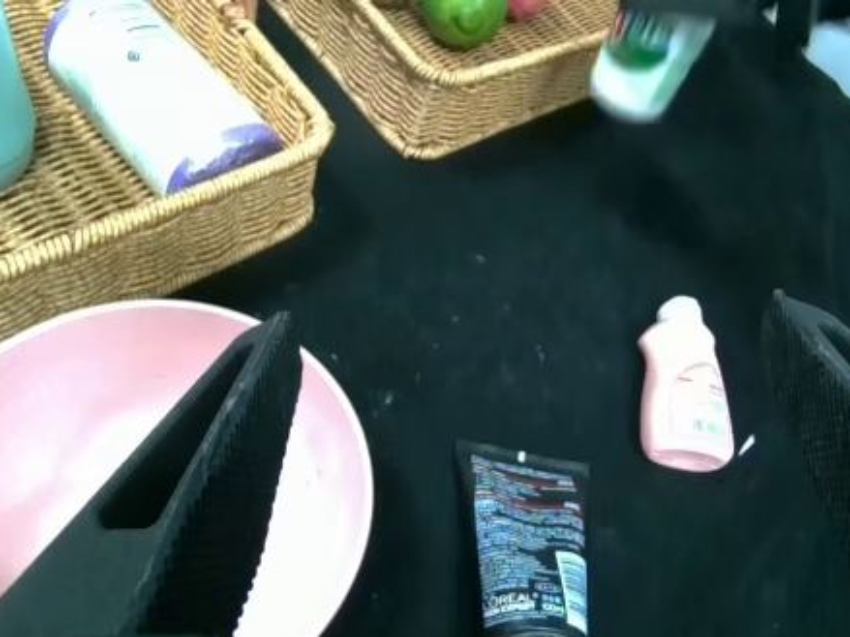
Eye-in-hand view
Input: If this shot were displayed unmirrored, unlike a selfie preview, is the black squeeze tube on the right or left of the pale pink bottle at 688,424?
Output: left
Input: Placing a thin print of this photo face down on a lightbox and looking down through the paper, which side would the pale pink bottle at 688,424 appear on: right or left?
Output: left
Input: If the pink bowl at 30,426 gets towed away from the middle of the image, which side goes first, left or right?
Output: left
